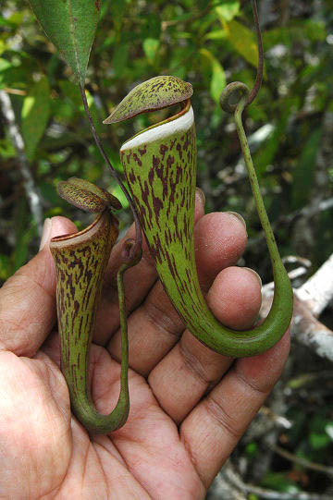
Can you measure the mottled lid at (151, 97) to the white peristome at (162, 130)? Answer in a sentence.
A string stretched from the mottled lid at (151, 97) to the white peristome at (162, 130) would measure 1.2 centimetres.
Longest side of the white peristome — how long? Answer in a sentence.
At full length, the white peristome measures close to 2.6 centimetres.
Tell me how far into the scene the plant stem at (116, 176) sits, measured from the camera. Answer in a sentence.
Relative to the camera, the plant stem at (116, 176) sits at a depth of 22.4 centimetres.
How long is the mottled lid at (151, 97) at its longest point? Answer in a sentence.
The maximum extent of the mottled lid at (151, 97) is roughly 3.2 centimetres.
